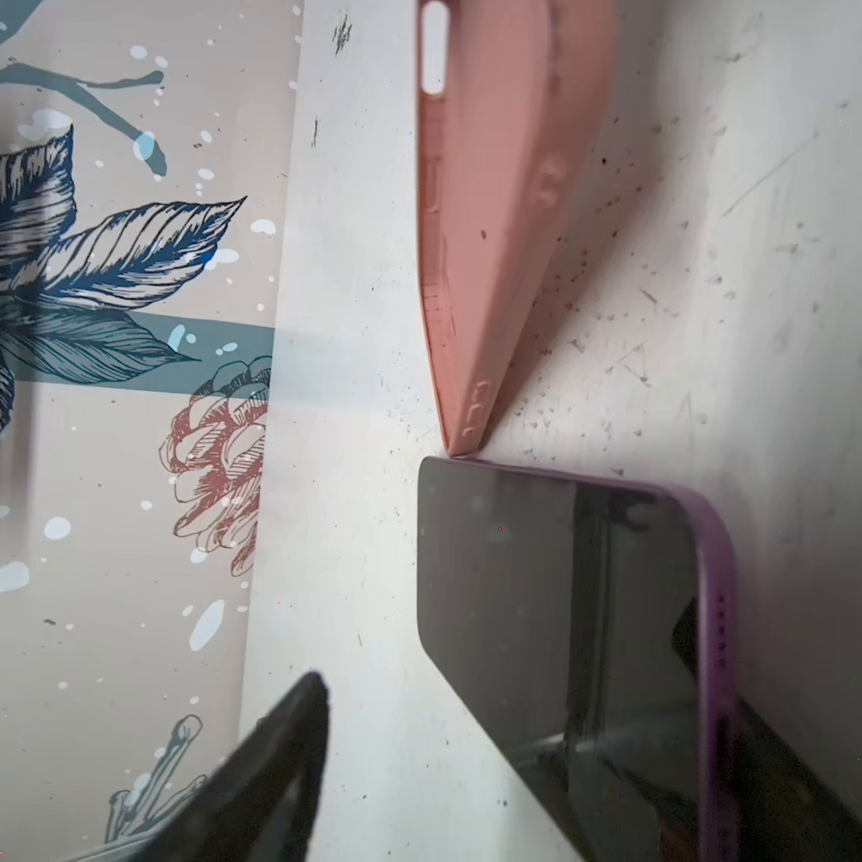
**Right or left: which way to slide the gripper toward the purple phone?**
right

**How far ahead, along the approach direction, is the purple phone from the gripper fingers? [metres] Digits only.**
0.022

